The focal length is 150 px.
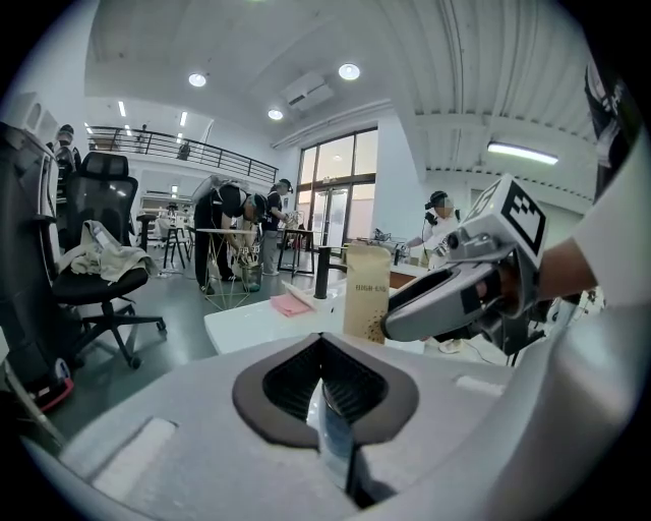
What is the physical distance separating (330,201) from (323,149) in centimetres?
220.9

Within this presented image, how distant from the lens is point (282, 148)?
5418mm

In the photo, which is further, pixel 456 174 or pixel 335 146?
pixel 335 146

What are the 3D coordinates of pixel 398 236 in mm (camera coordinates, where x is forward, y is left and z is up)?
(3585, -1837, 550)

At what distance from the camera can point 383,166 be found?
3.588 metres

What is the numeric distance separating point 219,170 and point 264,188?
70.83 inches

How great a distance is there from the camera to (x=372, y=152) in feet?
13.389

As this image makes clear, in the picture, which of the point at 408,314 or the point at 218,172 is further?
the point at 218,172

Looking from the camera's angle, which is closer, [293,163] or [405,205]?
[405,205]

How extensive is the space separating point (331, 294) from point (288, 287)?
166 mm

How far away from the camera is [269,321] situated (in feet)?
1.118

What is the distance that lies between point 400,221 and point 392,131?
2572 mm

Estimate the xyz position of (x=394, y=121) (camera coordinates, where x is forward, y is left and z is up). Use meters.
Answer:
(3.217, -1.947, 3.831)

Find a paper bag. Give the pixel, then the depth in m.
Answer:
[365,289], 0.142 m

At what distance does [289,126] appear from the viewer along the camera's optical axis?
5.010 metres

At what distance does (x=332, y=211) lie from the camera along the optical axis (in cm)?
503.5

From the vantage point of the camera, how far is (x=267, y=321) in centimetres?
34.0

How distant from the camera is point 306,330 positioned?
1.099ft
